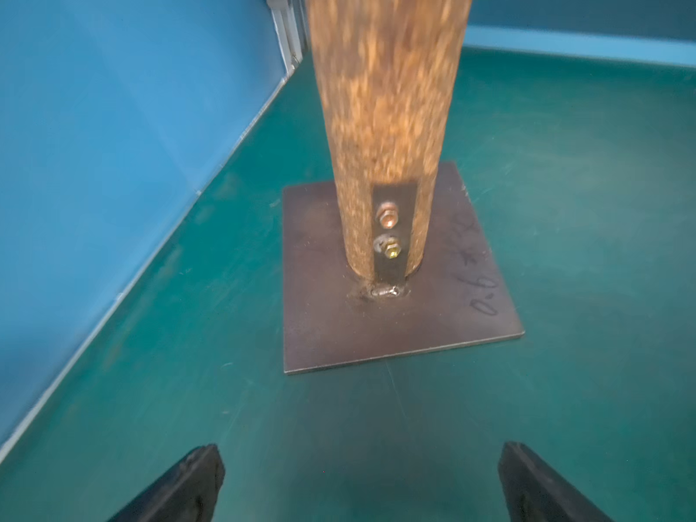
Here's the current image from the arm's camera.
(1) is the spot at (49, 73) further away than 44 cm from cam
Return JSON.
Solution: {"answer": false}
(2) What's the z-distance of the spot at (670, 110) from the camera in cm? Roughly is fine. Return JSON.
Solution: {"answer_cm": 23}
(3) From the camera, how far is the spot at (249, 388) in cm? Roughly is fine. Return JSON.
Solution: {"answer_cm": 16}
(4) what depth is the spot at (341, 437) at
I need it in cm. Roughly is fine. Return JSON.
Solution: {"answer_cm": 14}
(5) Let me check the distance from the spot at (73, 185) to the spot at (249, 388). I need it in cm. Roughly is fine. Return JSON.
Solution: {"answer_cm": 18}
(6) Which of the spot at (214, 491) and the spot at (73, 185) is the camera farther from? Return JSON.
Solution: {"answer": "spot at (73, 185)"}
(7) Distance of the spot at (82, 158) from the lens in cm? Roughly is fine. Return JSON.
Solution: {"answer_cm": 21}
